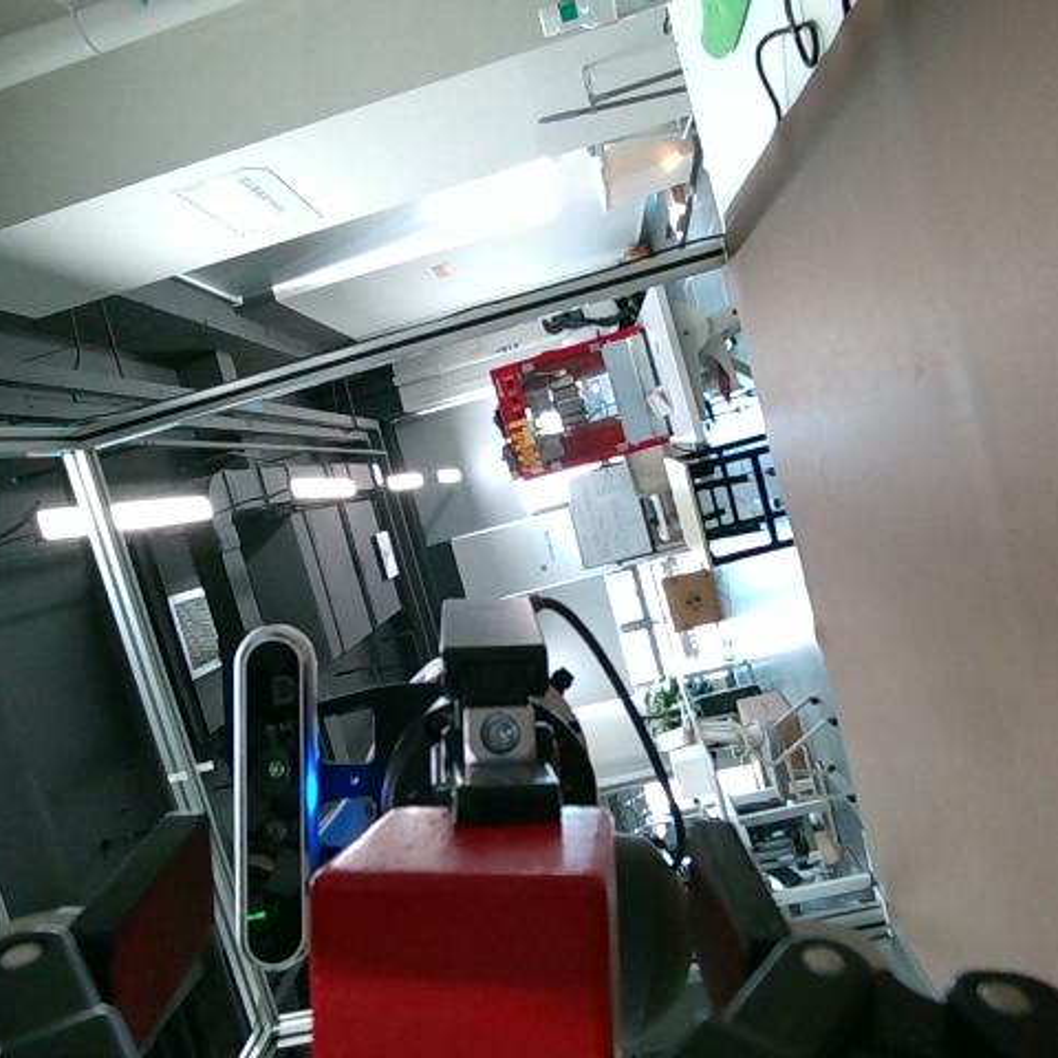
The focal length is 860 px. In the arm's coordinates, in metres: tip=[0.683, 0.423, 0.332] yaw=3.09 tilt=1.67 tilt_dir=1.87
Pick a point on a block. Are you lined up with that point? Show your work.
Block: at (463, 948)
Going straight down, the gripper lands at: (461, 842)
Error right in the picture: about -0.003 m
Error up in the picture: about 0.026 m (measured in the arm's xy plane; from this camera angle, the point appears below the landing spot)
Picture right, in the arm's axes = (cos(yaw), sin(yaw)) = (cos(3.09), sin(3.09)) = (-0.999, 0.052)
Picture up, in the arm's axes = (-sin(yaw), cos(yaw)) = (-0.052, -0.999)
Move = error right * picture right + error up * picture up = -0.003 * (-0.999, 0.052) + 0.026 * (-0.052, -0.999) = (0.002, -0.026) m
Target = tip + move = (0.683, 0.423) + (0.002, -0.026) = (0.685, 0.397) m
Distance to move = sqrt(0.002^2 + (-0.026)^2) = 0.026 m
Lined up (within 0.02 m)? 0.026 >= 0.02, so no
